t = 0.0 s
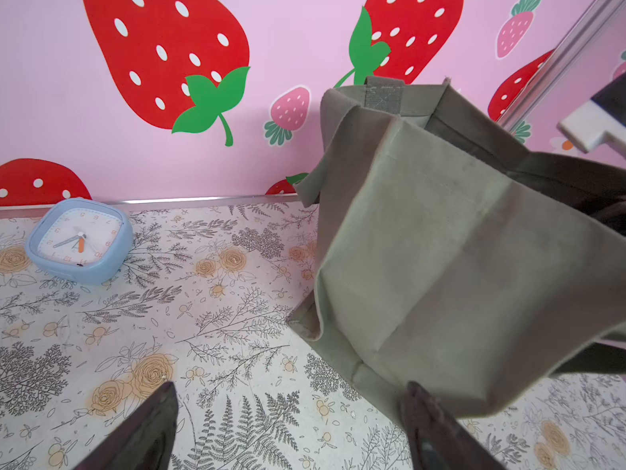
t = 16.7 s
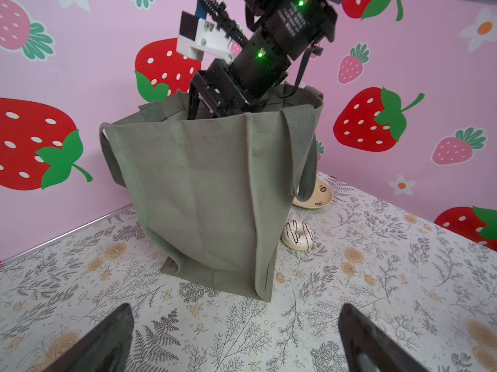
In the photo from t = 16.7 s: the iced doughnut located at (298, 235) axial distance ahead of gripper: 29.5 cm
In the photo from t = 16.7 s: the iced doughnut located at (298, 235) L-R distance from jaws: Right 12.6 cm
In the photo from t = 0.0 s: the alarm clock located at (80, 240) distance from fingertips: 34.4 cm
